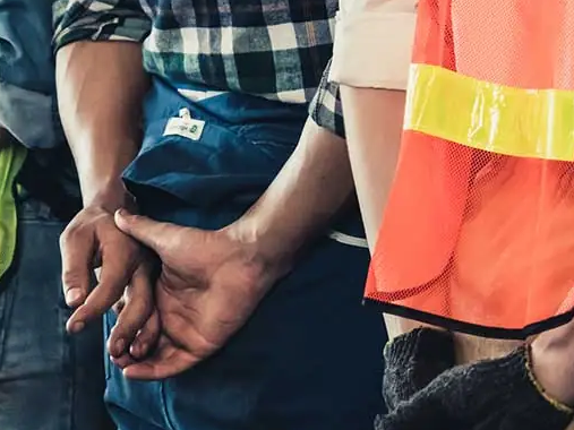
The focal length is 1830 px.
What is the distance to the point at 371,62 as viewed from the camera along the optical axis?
1741mm

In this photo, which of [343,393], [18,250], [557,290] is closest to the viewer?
[557,290]

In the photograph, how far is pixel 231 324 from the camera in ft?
6.29

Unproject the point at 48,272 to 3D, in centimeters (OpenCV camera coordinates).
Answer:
(-31, 7, 240)

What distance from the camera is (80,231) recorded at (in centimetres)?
208

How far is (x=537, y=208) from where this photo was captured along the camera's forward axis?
1.61 metres

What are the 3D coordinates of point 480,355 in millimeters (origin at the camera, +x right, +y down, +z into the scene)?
(180, 131, 1697)

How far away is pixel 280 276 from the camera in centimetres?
193

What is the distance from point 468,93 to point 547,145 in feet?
0.33

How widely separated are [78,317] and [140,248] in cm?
10

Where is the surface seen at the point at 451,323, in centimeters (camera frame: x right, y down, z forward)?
(15, 10, 165)

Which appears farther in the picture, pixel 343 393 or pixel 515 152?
pixel 343 393

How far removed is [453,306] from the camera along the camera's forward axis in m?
1.65

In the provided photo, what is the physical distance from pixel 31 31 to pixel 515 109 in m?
0.85

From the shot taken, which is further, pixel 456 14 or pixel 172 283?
pixel 172 283

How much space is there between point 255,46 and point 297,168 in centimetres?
15

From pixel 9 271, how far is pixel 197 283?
52 centimetres

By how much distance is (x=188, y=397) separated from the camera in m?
1.97

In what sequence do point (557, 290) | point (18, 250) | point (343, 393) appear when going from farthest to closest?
point (18, 250)
point (343, 393)
point (557, 290)

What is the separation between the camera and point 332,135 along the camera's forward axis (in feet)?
6.02

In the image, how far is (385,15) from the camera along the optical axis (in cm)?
174

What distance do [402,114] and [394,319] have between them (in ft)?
0.65

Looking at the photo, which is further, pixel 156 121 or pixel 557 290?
pixel 156 121
